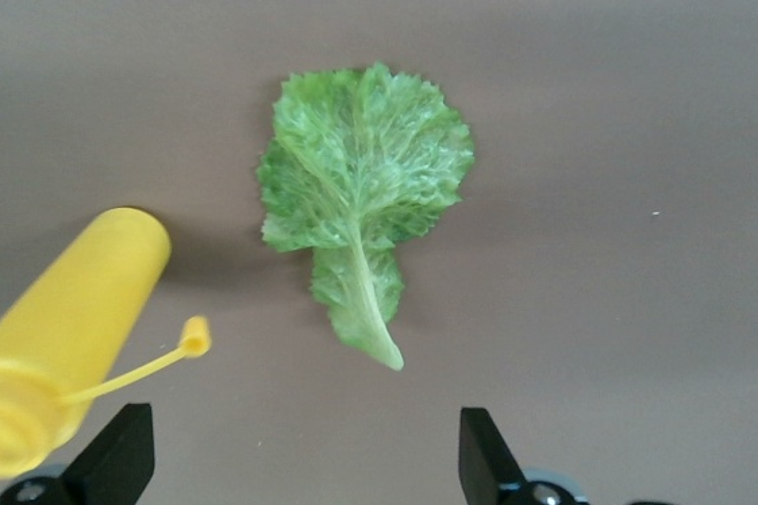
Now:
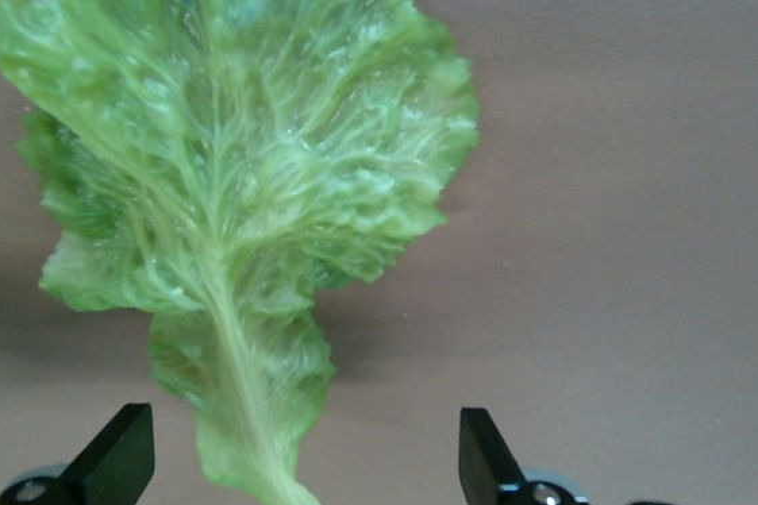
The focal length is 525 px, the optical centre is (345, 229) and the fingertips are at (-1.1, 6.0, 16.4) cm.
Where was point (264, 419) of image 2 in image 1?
[375, 303]
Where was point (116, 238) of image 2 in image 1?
[293, 216]
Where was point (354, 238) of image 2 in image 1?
[414, 212]
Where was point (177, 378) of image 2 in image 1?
[326, 288]
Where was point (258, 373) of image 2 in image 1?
[370, 281]
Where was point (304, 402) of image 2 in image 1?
[389, 303]
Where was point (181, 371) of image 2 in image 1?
[329, 284]
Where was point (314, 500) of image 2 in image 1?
[398, 352]
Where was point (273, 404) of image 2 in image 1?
[377, 298]
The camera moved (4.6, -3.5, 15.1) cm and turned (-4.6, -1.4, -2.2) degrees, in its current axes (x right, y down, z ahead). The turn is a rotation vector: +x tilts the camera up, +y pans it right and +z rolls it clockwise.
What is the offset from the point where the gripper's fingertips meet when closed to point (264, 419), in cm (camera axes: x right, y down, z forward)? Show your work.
Match in image 1: (375, 303)
Lens distortion: small
With the camera's turn undone = (375, 303) rotated by (4.6, 1.4, 2.2) degrees = (386, 262)
Disparity in y = 262 - 419 = -157 px
Pixels from centre = 262 - 229 = 33 px
Depth = (focal length × move down - pixels from centre × move ahead) / disparity = (525 × (-3.5) - 33 × 15.1) / (-157) = (-1837.5 - 498.3) / (-157) = -2335.8 / (-157) = 14.9 cm
Right of the camera = (x - centre x) × depth / focal length = (264 - 345) × 14.9 / 525 = -2.3 cm
Down from the camera = (y - centre y) × depth / focal length = (419 - 229) × 14.9 / 525 = 5.4 cm
Offset = (right, down, depth) - fingertips = (-2.3, 5.4, 14.9) - (-1.1, 6.0, 16.4) = (-1.2, -0.6, -1.5) cm
Would the fingertips close on that exact spot? yes
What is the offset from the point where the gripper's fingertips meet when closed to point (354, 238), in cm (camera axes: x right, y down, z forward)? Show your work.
Match in image 1: (414, 212)
Lens distortion: small
With the camera's turn undone = (414, 212) rotated by (4.6, 1.4, 2.2) degrees = (429, 172)
Disparity in x = 429 - 354 = 75 px
Pixels from centre = 429 - 345 = 84 px
Depth = (focal length × move right - pixels from centre × move ahead) / disparity = (525 × 4.6 - 84 × 15.1) / 75 = (2415 - 1268.4) / 75 = 1146.6 / 75 = 15.3 cm
Right of the camera = (x - centre x) × depth / focal length = (354 - 345) × 15.3 / 525 = 0.3 cm
Down from the camera = (y - centre y) × depth / focal length = (238 - 229) × 15.3 / 525 = 0.3 cm
Offset = (right, down, depth) - fingertips = (0.3, 0.3, 15.3) - (-1.1, 6.0, 16.4) = (1.4, -5.7, -1.1) cm
Would the fingertips close on that exact spot? no
